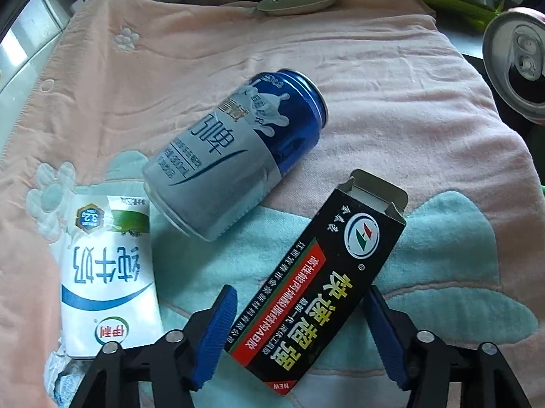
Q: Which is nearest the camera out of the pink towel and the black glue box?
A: black glue box
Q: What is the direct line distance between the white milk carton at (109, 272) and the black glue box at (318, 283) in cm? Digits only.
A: 11.8
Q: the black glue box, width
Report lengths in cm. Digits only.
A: 4.2
